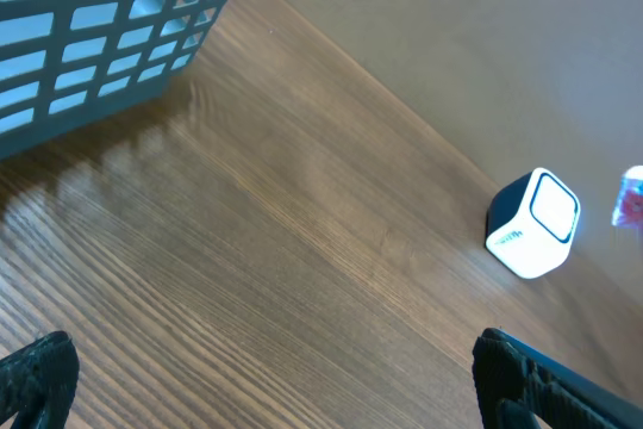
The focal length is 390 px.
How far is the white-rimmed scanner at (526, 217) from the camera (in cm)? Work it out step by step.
Real size ≈ 11.9 cm
Edges: (500, 191), (566, 256)
Size in the image = √((566 − 500)² + (256 − 191)²) = 93 px
Distance = focal length × real size / size in the image = 390 × 11.9 / 93 = 49.9 cm
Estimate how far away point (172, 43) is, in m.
0.303
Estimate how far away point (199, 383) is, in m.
0.245
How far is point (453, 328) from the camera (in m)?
0.394
